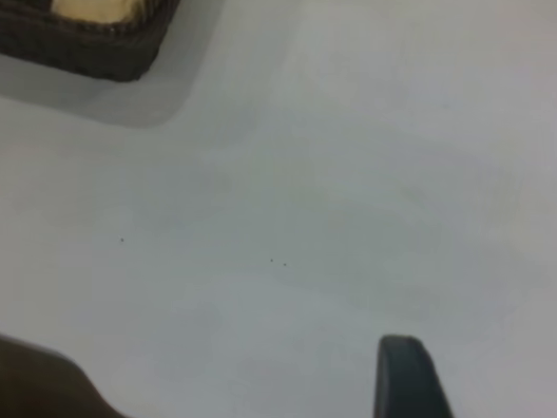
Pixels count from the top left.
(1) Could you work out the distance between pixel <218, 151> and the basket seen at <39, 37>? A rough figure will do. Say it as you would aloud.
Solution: Fifteen centimetres
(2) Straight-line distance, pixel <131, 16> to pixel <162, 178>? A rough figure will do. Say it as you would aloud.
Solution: Eleven centimetres
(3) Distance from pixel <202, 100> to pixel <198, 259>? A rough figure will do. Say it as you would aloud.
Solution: Thirteen centimetres
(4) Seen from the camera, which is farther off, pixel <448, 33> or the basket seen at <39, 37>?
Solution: Pixel <448, 33>
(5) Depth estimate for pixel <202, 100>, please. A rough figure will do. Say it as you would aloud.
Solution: Fifty centimetres
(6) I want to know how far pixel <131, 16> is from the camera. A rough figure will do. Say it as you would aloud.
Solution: Forty-four centimetres
